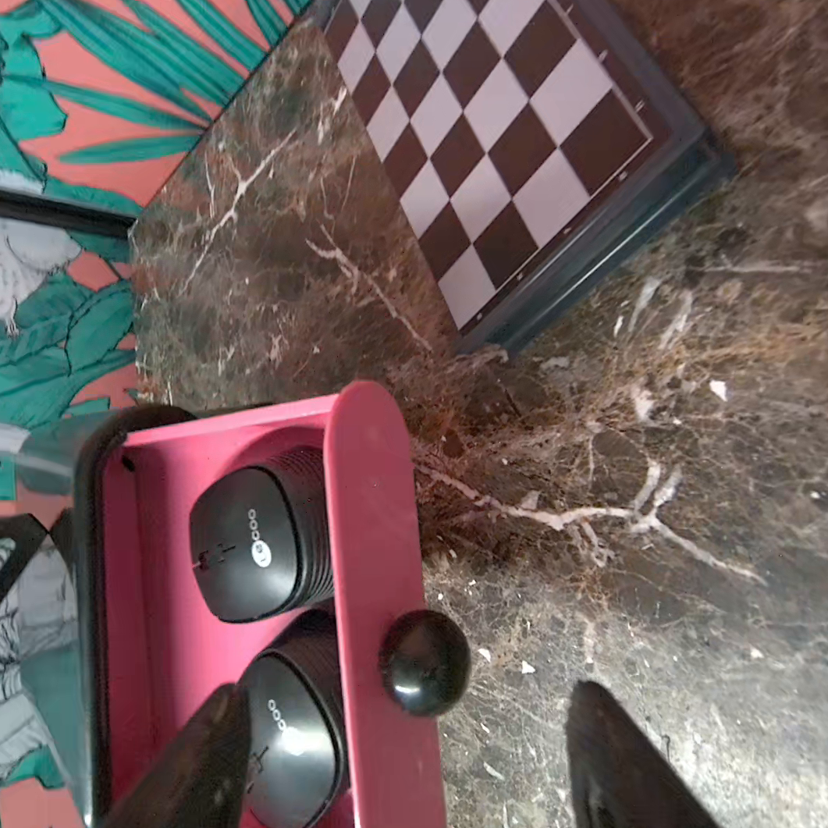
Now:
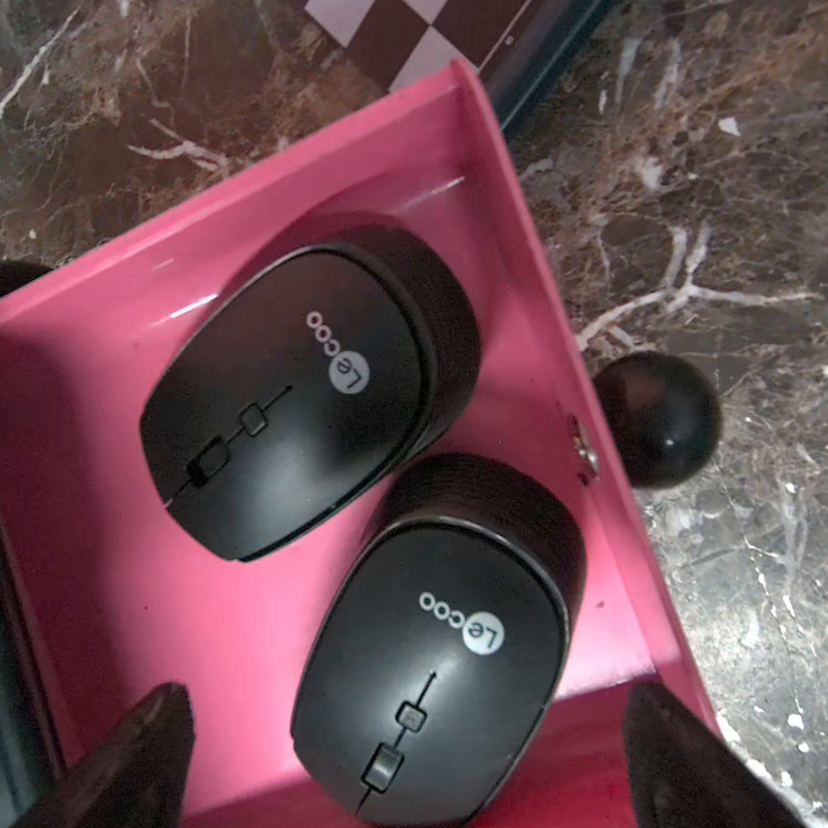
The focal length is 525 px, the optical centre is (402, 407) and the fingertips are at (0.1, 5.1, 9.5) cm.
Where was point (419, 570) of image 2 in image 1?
[270, 684]
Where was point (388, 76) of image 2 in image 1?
[440, 270]
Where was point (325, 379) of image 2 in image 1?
[250, 551]
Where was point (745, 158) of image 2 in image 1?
[726, 425]
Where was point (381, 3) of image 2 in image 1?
[444, 214]
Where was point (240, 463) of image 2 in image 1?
[217, 569]
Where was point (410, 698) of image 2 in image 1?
[256, 753]
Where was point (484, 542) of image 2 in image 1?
[306, 688]
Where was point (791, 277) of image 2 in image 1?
[742, 552]
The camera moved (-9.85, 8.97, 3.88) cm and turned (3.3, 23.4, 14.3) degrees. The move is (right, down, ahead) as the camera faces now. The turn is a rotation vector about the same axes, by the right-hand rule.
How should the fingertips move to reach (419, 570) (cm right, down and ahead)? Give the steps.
Same point in image 1: (270, 684)
Lens distortion: small
Corrected for the turn = (270, 684) rotated by (-3.3, -23.4, -14.3) degrees = (95, 842)
Shift in x = 95 − 419 = -324 px
Pixels from centre = 95 − 402 = -307 px
Depth = (focal length × move right − pixels from centre × move ahead) ÷ shift = (525 × (-9.85) − (-307) × 3.88) ÷ (-324) = (-5171.25 − (-1191.16)) ÷ (-324) = -3980.09 ÷ (-324) = 12.3 cm
Right of the camera ≈ 0.4 cm
Down from the camera ≈ 3.6 cm
Offset = (right, down, depth) − fingertips = (0.4, 3.6, 12.3) − (0.1, 5.1, 9.5) = (0.3, -1.5, 2.8) cm
Between the fingers? no
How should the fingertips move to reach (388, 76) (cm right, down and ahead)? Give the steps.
Same point in image 1: (440, 270)
Lens distortion: small
Corrected for the turn = (440, 270) rotated by (-3.3, -23.4, -14.3) degrees = (187, 316)
Shift in y = 316 − 76 = 240 px
Pixels from centre = 316 − 407 = -91 px
Depth = (focal length × move down − pixels from centre × move ahead) ÷ shift = (525 × 8.97 − (-91) × 3.88) ÷ 240 = (4709.25 − (-353.08)) ÷ 240 = 5062.33 ÷ 240 = 21.1 cm
Right of the camera ≈ -0.6 cm
Down from the camera ≈ -12.4 cm
Offset = (right, down, depth) − fingertips = (-0.6, -12.4, 21.1) − (0.1, 5.1, 9.5) = (-0.7, -17.5, 11.6) cm
Between the fingers? no
